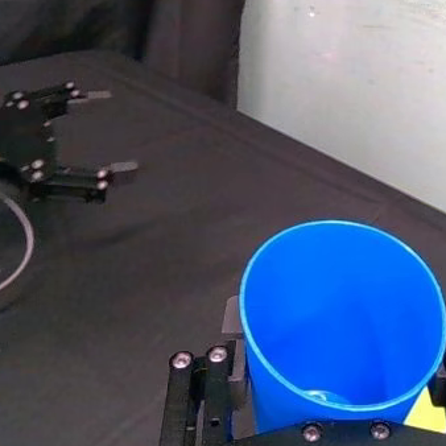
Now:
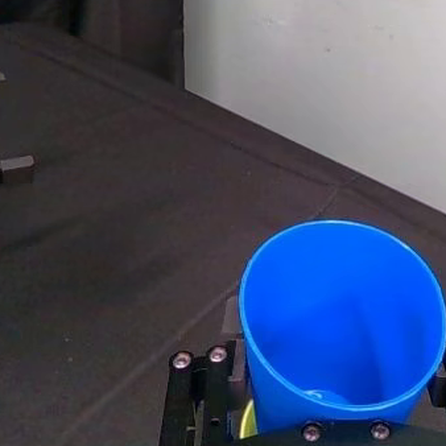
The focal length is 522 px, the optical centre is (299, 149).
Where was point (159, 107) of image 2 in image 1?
[220, 128]
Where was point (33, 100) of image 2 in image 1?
[110, 119]
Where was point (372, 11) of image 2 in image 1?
[414, 46]
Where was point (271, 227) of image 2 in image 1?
hidden
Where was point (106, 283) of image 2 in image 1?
[183, 276]
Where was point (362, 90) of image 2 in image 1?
[402, 119]
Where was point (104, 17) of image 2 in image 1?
[166, 47]
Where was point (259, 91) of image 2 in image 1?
[303, 118]
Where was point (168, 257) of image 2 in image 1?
[235, 258]
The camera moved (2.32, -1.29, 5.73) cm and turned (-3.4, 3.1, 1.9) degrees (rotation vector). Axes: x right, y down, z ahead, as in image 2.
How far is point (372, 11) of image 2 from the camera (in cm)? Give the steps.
Same point in image 1: (414, 46)
Lens distortion: small
Without the rotation = (414, 46) rotated by (3.4, -3.1, -1.9) degrees = (382, 11)
Parallax in x = 382 - 372 = 10 px
Pixels from centre = 382 - 299 = 83 px
Depth = (focal length · move right - pixels from centre · move ahead) / parallax = (522 · 2.32 - 83 · 5.73) / 10 = (1211.04 - 475.59) / 10 = 735.45 / 10 = 73.5 cm
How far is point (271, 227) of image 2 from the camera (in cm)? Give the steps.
Same point in image 1: hidden, so can't triangulate
Estimated depth ≈ 44.3 cm
